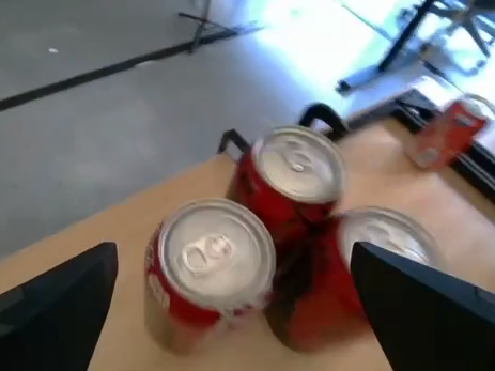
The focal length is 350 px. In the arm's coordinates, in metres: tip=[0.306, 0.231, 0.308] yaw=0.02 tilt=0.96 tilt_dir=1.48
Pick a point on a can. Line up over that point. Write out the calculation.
Can: at (211, 260)
Where the gripper would land: (201, 309)
Error right in the picture ≈ 0.002 m
Error up in the picture ≈ 0.020 m
Picture right, in the arm's axes = (cos(yaw), sin(yaw)) = (cos(0.02), sin(0.02)) = (1.000, 0.020)
Picture up, in the arm's axes = (-sin(yaw), cos(yaw)) = (-0.020, 1.000)
Move = error right × picture right + error up × picture up = 0.002 × (1.000, 0.020) + 0.020 × (-0.020, 1.000) = (0.002, 0.020) m
Goal = tip + move = (0.306, 0.231) + (0.002, 0.020) = (0.308, 0.251) m
Distance to move = √(0.002² + 0.020²) = 0.02010 m
Lined up before the move (within 0.02 m)? 0.02010 ≥ 0.02, so no
